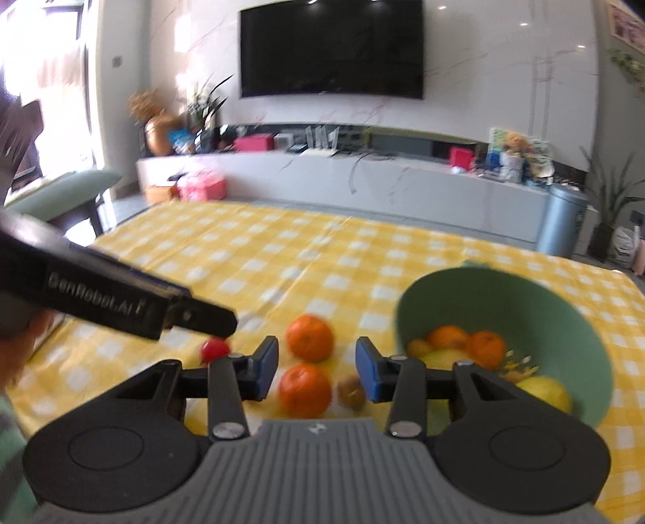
Question: Along the viewing direction, how far away is the red fruit near column 215, row 348? I need it in centimetres. Digits only.
Answer: 26

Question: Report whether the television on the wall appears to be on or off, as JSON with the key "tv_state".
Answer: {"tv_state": "off"}

Question: Can you tell how far the kiwi near column 349, row 392 is from the camera? I need it in centimetres. Digits only.
Answer: 22

Question: What's the camera depth reading for the surface at column 269, row 240? I need it in centimetres. Digits only.
Answer: 50

Question: The bowl near column 524, row 298 further away than the TV console near column 363, row 177?
Answer: no

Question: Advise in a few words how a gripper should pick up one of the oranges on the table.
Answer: Grip gently around its sides, without squeezing.

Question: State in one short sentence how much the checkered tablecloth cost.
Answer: The photo can't show what the tablecloth cost.

